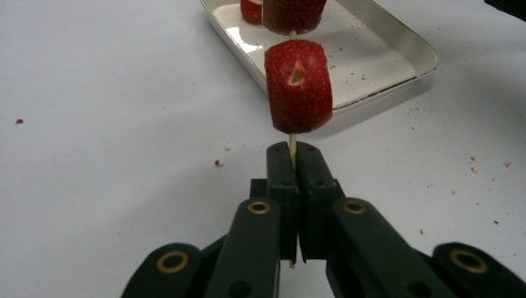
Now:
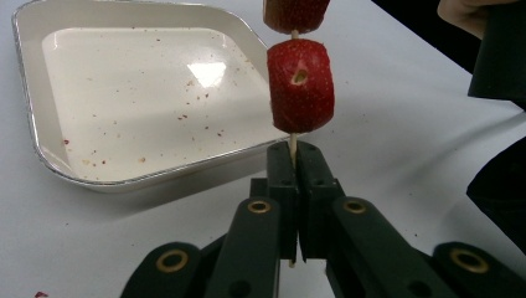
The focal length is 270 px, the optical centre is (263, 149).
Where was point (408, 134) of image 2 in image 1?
[506, 69]
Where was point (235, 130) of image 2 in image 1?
[371, 75]
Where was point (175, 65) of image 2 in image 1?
hidden
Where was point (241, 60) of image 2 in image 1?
[350, 18]
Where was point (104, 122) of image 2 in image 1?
hidden
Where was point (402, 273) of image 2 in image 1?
on the gripper
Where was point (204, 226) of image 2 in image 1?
[378, 142]
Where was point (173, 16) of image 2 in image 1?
out of view
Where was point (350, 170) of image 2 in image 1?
[465, 100]
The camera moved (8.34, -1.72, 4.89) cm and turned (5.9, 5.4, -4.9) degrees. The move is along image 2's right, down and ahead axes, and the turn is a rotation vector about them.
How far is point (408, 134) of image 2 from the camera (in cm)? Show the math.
Match in image 1: (506, 69)
Lens distortion: small
Corrected for the turn = (506, 69) rotated by (-5.9, -5.4, 4.9) degrees = (463, 121)
Disparity in x = 463 − 408 = 55 px
Pixels from centre = 463 − 263 = 200 px
Depth = (focal length × move right − pixels from centre × move ahead) ÷ disparity = (270 × 8.34 − 200 × 4.89) ÷ 55 = (2251.8 − 978) ÷ 55 = 1273.8 ÷ 55 = 23.2 cm
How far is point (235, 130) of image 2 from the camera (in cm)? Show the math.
Match in image 1: (371, 75)
Lens distortion: small
Corrected for the turn = (371, 75) rotated by (-5.9, -5.4, 4.9) degrees = (345, 114)
Disparity in x = 345 − 235 = 110 px
Pixels from centre = 345 − 263 = 82 px
Depth = (focal length × move right − pixels from centre × move ahead) ÷ disparity = (270 × 8.34 − 82 × 4.89) ÷ 110 = (2251.8 − 400.98) ÷ 110 = 1850.82 ÷ 110 = 16.8 cm
